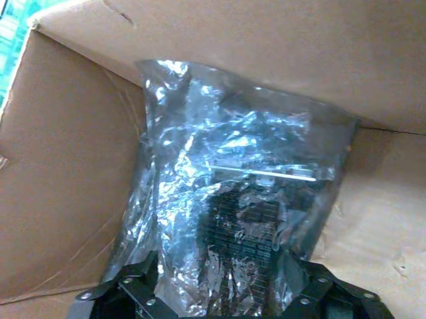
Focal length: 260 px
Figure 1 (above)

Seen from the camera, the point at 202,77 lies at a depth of 18.0 cm.
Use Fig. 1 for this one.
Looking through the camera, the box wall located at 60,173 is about 23.7 cm away.
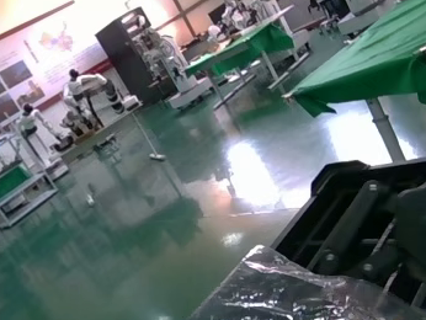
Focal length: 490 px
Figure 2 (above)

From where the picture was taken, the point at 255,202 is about 319.8 cm away.
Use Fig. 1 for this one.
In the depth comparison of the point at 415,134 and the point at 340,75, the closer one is the point at 340,75.
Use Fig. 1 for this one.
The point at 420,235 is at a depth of 16.3 cm.
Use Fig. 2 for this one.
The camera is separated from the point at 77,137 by 679.1 cm.
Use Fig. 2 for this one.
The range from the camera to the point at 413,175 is 71.8 cm.
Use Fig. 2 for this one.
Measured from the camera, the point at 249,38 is 505.8 cm away.
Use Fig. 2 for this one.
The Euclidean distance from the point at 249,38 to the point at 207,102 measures 153.4 cm.
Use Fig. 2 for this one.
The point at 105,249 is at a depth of 368.8 cm.
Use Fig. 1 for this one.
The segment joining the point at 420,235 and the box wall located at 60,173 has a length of 28.1 cm.
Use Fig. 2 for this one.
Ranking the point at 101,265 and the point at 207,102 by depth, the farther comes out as the point at 207,102.
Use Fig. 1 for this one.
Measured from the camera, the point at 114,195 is 28.5 cm away.
